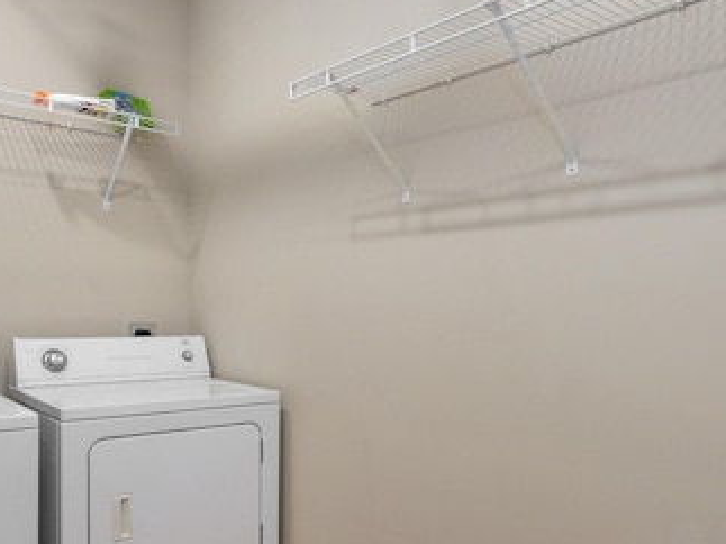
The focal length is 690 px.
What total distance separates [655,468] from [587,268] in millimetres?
466

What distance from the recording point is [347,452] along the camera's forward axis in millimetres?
2218

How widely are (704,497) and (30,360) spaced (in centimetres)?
214

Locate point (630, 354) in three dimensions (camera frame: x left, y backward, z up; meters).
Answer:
(-0.59, -1.52, -0.18)

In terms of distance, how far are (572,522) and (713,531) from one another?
12.7 inches

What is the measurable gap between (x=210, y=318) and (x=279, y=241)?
1.94 ft

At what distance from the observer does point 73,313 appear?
2697 millimetres

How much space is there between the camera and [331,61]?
2.36 meters

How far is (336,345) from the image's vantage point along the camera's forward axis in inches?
89.7

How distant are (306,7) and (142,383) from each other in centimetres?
151

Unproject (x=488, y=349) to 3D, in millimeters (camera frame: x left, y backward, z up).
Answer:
(-330, -1809, -208)

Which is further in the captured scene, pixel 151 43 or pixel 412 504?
pixel 151 43

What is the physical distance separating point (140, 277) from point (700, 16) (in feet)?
7.35

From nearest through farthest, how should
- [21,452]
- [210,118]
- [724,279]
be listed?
[724,279] < [21,452] < [210,118]

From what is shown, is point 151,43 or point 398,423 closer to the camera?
point 398,423

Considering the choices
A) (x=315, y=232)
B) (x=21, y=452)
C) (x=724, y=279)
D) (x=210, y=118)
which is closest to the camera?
(x=724, y=279)

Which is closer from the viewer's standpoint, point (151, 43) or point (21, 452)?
point (21, 452)

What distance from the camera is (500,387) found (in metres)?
1.78

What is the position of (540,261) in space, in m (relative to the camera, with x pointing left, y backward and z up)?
(-0.44, -1.71, 0.02)

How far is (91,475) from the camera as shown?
1.98 meters

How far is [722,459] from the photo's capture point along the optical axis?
136 centimetres

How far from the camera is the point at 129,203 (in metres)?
2.89

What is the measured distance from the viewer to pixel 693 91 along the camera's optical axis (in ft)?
4.77
